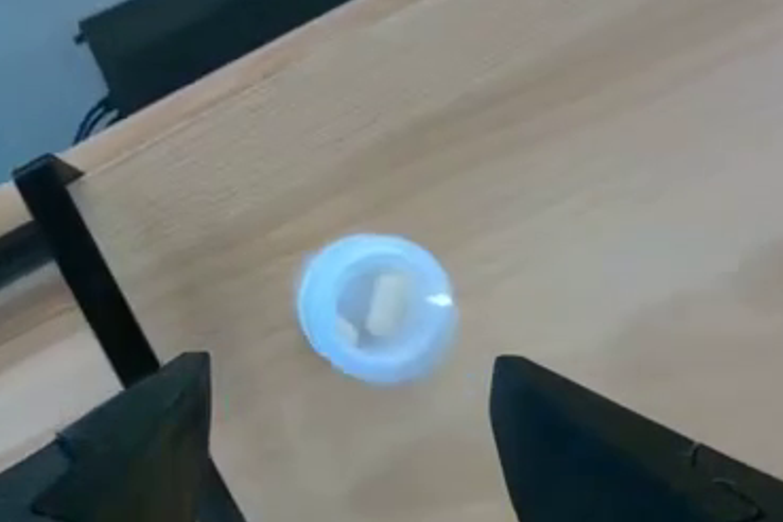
How far the fingers are from the white cap at pixel (374, 291)? No need to be exact. Answer: 4 in
